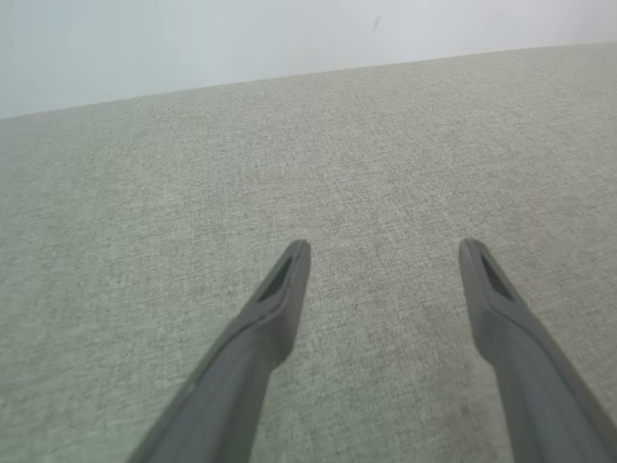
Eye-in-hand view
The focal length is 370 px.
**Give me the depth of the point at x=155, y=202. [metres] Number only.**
0.190

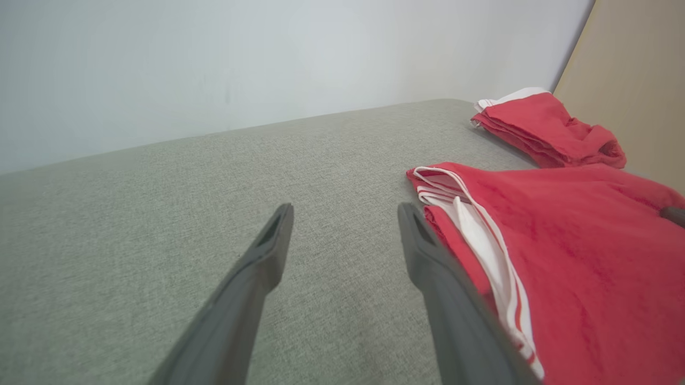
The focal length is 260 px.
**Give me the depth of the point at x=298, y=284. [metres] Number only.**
0.156

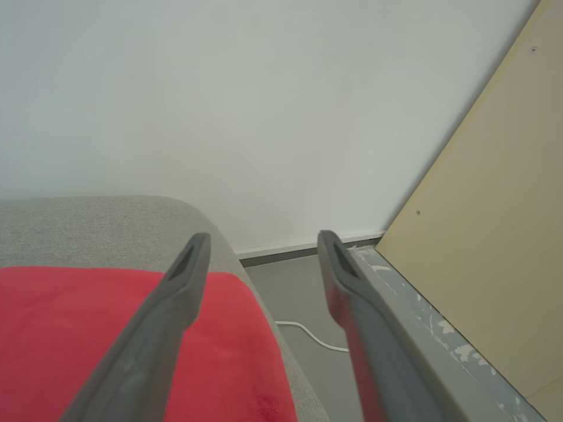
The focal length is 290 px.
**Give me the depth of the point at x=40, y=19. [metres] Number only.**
0.329

